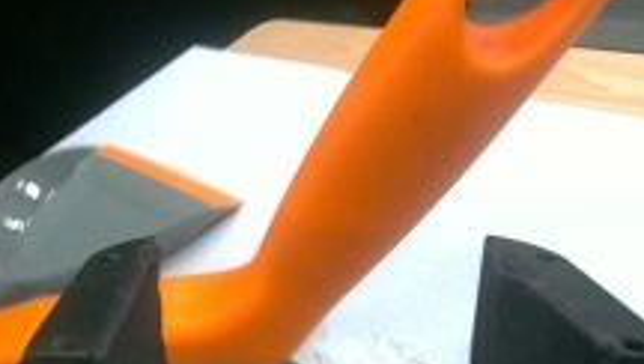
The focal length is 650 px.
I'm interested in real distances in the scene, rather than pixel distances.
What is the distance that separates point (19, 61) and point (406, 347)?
0.491 meters

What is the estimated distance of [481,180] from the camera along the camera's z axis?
38.1 cm

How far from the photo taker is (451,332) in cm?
30.0

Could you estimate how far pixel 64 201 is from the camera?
0.484m

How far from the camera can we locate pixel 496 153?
39.8cm

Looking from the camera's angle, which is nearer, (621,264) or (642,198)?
(621,264)

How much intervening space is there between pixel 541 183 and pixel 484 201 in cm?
3.1

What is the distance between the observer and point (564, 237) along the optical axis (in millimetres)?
330

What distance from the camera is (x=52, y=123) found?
2.107ft

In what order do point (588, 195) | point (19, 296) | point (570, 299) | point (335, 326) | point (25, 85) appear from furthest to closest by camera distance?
point (25, 85)
point (19, 296)
point (588, 195)
point (335, 326)
point (570, 299)

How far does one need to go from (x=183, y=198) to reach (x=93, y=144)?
14.8 cm

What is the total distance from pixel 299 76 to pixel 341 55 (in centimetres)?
6.8

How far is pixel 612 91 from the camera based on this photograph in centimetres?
44.9

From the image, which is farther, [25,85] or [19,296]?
[25,85]

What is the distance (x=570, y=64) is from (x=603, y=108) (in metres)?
0.064

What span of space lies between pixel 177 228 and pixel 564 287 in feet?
1.157

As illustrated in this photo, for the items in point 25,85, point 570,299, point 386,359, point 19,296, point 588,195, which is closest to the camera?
point 570,299

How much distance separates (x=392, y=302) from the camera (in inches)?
12.73

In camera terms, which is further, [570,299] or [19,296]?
[19,296]

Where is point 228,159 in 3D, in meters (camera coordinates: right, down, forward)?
(-0.069, -0.016, 0.471)

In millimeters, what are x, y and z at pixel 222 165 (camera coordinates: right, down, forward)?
(-73, -11, 466)

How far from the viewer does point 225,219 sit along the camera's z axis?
415 mm

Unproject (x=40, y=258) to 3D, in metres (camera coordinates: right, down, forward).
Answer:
(-0.197, 0.053, 0.435)
